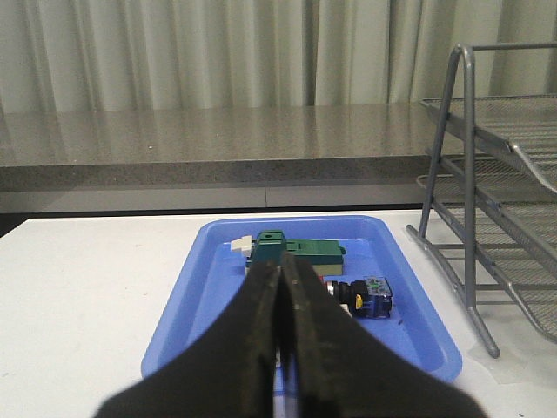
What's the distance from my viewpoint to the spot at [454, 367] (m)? 0.338 meters
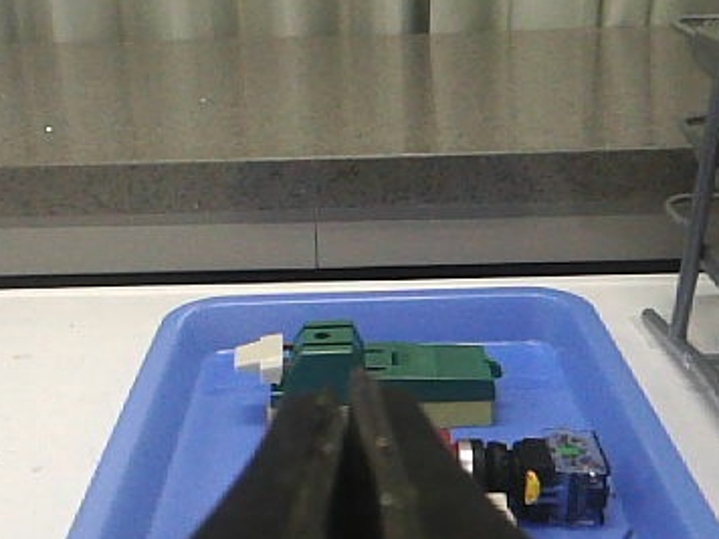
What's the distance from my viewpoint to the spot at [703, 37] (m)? 0.549 meters
